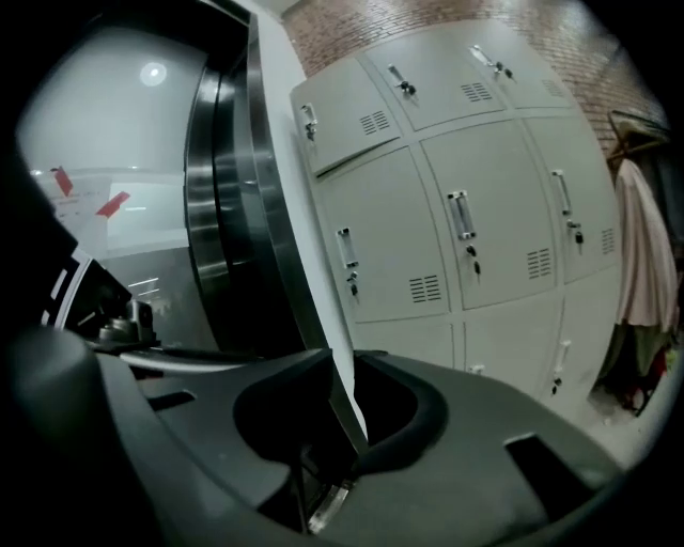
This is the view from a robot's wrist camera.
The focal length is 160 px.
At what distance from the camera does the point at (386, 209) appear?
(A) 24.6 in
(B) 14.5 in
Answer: B
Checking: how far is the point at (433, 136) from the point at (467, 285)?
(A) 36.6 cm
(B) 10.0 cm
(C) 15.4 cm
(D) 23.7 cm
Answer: A
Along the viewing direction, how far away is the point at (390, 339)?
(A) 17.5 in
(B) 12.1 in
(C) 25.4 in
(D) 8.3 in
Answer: A
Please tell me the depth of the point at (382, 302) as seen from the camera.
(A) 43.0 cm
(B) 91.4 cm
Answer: A
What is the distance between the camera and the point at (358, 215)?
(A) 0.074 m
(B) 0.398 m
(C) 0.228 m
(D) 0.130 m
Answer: B
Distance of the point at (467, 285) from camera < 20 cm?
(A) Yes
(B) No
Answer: B
